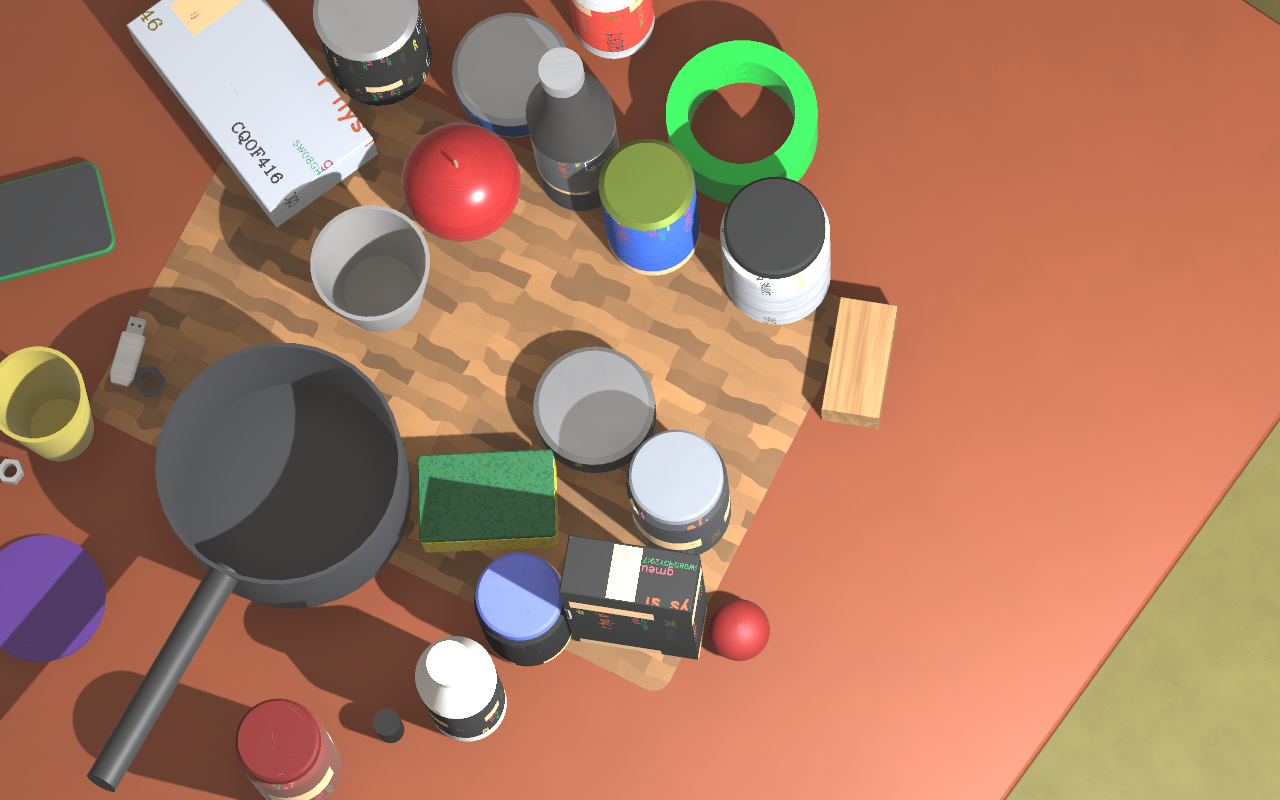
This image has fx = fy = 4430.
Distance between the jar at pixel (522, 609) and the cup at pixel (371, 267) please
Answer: 31 centimetres
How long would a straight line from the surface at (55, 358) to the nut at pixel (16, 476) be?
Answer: 11 centimetres
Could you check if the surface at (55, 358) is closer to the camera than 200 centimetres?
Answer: No
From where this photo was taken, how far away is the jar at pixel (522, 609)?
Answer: 299 centimetres
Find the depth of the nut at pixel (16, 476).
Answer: 312 centimetres
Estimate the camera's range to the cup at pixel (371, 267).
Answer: 315 centimetres
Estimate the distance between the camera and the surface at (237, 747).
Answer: 296 centimetres
